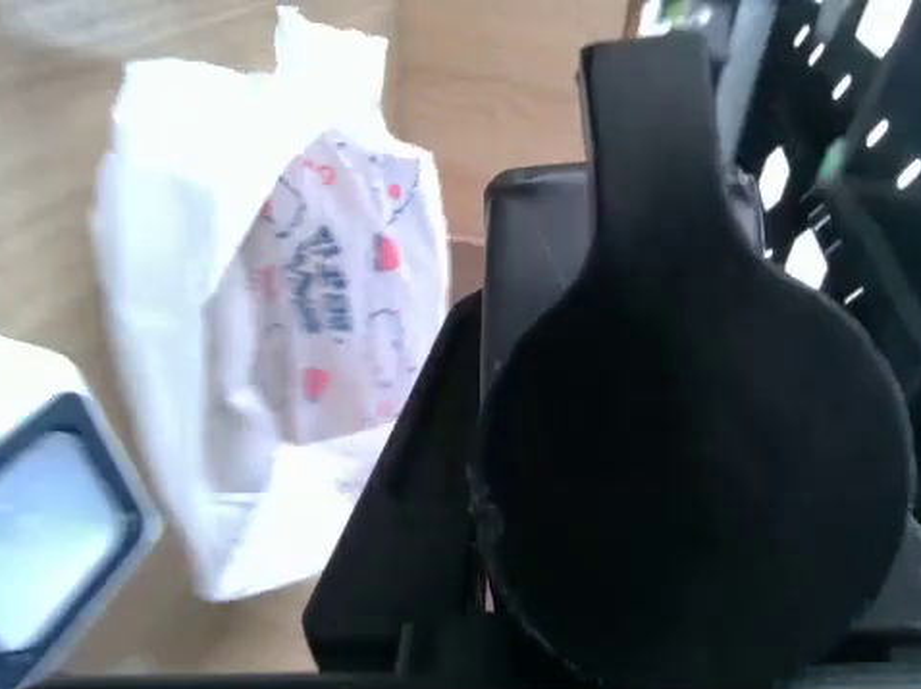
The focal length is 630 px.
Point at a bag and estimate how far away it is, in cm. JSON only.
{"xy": [270, 228], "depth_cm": 45.2}
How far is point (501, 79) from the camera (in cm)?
71.8
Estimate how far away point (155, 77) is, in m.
0.275
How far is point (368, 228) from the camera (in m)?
0.464
